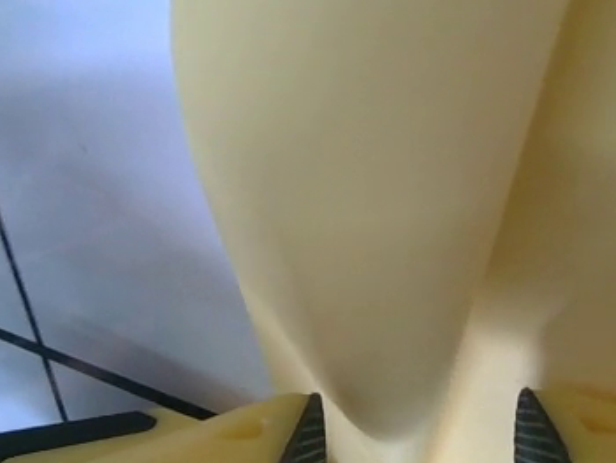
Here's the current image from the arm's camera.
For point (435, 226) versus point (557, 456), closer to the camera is point (557, 456).
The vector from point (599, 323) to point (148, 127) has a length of 3.2 in.
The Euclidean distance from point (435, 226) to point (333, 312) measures 1.0 in.
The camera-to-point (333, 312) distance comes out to 4.4 in.
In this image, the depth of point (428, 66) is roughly 3.3 in.
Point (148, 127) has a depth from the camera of 5.0 in.
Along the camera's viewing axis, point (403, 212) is 3.8 in out.
